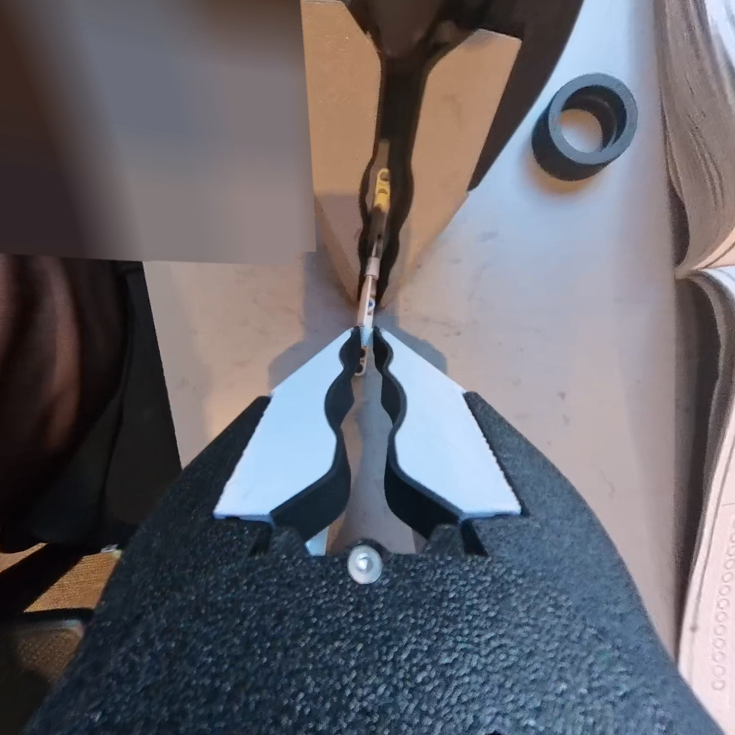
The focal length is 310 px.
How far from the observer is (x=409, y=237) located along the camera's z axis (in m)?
0.126

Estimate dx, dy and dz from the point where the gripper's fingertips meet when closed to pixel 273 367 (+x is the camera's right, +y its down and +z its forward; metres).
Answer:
(-0.050, 0.014, 0.015)

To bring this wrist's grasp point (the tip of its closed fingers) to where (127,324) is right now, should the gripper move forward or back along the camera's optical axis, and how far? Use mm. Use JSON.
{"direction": "forward", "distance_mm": 106}

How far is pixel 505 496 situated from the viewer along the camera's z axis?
6.7 centimetres

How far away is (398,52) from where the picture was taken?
0.354 ft

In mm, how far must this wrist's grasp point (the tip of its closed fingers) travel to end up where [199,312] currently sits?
92

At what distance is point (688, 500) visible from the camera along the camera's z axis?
0.167 m

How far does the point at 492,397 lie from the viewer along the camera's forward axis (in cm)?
16.7

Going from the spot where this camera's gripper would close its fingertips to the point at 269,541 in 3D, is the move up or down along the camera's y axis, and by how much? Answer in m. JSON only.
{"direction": "down", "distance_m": 0.048}

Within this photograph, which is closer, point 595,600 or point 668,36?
point 595,600

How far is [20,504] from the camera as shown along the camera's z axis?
0.237m

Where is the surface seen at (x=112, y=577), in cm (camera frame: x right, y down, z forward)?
(-4.4, 3.6, 5.3)

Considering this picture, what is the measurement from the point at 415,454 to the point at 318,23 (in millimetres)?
118

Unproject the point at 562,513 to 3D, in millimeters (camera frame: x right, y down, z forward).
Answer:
(40, 30, 64)

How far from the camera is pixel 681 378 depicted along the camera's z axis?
0.537ft

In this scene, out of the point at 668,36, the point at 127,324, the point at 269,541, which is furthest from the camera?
the point at 127,324

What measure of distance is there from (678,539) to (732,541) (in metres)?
0.021

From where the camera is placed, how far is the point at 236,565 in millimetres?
51

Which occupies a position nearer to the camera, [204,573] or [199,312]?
[204,573]

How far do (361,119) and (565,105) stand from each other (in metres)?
0.124

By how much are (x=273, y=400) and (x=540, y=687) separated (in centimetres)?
8.1

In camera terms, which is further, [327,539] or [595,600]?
[327,539]

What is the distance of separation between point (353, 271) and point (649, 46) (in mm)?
192

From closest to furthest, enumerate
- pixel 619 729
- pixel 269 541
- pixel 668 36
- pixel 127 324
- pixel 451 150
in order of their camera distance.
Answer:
pixel 619 729
pixel 269 541
pixel 451 150
pixel 668 36
pixel 127 324

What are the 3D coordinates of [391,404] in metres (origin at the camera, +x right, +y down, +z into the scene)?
(0.008, 0.013, 0.107)

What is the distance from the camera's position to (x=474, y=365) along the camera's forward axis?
0.544ft
